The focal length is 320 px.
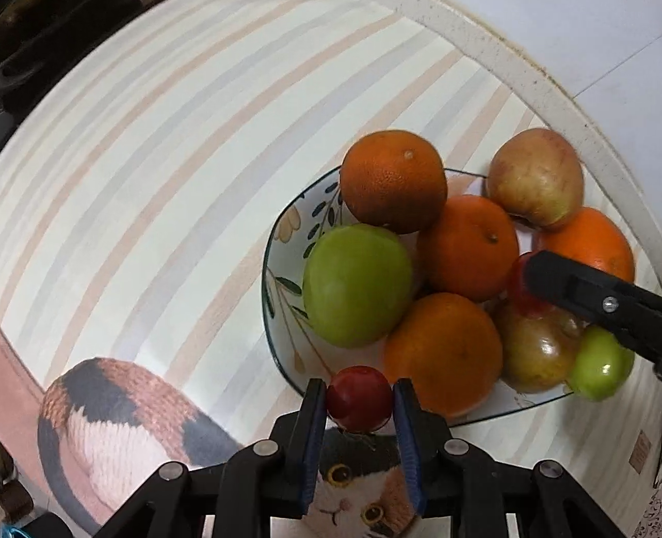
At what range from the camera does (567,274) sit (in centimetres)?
9.0

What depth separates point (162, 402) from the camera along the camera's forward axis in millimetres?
157

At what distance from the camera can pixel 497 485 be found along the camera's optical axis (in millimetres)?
51

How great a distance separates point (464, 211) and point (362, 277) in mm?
70

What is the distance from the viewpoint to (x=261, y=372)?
0.171m

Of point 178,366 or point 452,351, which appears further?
point 178,366

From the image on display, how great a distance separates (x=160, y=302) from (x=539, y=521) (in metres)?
0.199

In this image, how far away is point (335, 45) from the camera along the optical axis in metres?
0.235

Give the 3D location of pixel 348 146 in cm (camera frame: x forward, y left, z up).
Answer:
(21.2, -1.1, 8.6)

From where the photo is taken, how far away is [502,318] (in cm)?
15.8

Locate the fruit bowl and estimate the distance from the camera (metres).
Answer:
(273, 285), 0.156 metres

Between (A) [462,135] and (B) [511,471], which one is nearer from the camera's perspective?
(B) [511,471]

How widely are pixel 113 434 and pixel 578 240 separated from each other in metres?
0.320

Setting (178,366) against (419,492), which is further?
(178,366)

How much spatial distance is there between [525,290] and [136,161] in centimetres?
24.5

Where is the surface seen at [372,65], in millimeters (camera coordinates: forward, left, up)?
(236, -32, 180)

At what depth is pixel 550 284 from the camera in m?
0.096

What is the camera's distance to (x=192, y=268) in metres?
0.177

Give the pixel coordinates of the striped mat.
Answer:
(159,171)
